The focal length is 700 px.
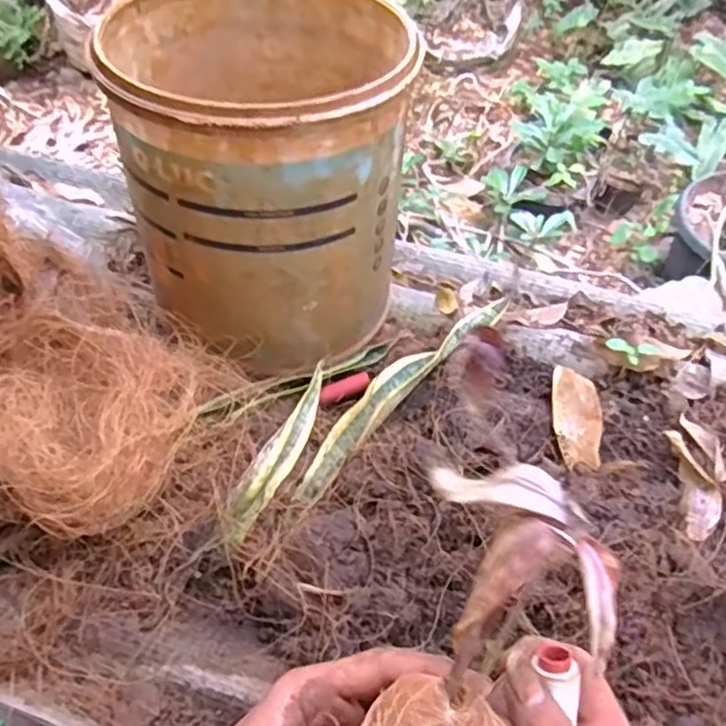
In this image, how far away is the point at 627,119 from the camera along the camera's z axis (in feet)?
6.67

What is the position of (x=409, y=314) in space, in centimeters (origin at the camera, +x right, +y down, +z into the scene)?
(3.5, -3.6, 54.3)

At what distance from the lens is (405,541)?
1.263 ft

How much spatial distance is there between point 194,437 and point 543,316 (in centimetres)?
27.5

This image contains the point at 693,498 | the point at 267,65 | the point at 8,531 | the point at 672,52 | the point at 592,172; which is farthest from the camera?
the point at 672,52

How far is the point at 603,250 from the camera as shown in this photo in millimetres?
2035

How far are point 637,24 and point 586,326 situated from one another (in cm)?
206.5

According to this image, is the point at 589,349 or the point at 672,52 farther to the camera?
the point at 672,52

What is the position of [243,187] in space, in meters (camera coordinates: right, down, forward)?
(-0.064, -0.092, 0.381)

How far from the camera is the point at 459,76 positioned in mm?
2338

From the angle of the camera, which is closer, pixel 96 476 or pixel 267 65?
pixel 96 476

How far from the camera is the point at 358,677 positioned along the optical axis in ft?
0.90

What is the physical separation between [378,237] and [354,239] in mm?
25

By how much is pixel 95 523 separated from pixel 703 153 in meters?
2.07

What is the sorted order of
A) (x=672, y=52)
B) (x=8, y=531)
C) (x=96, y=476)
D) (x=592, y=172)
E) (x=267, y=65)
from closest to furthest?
(x=96, y=476) → (x=8, y=531) → (x=267, y=65) → (x=592, y=172) → (x=672, y=52)

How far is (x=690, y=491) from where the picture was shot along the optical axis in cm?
44.0

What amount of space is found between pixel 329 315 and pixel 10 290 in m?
0.19

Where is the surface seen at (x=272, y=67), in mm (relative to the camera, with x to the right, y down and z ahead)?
(-65, -206, 515)

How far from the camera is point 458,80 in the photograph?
2.33 metres

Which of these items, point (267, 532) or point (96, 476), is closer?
point (96, 476)

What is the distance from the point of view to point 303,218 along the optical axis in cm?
40.3

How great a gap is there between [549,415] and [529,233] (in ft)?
3.62

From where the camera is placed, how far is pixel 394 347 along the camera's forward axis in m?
0.51
